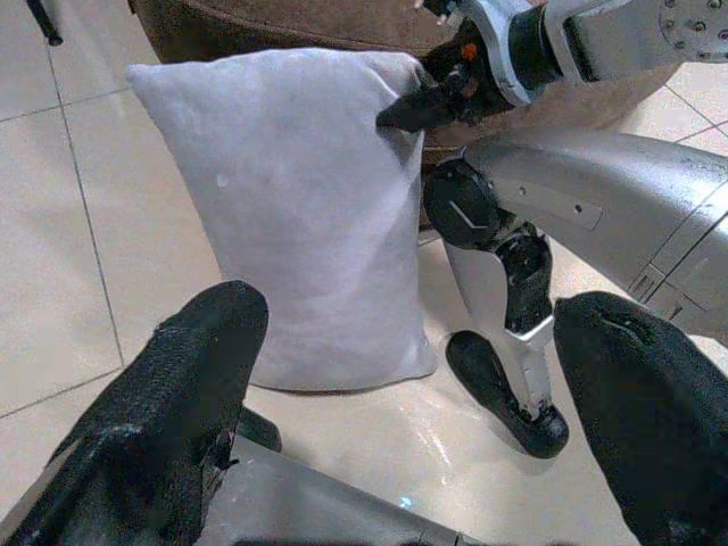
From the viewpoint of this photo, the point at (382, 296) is 49.3 cm away.
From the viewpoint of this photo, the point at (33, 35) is 89.6 cm away.
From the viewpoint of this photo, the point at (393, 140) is 38.7 cm away.
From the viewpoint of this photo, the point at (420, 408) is 63.0 cm away.
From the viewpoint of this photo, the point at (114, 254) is 70.3 cm away.
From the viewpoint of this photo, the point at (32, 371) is 61.8 cm away.
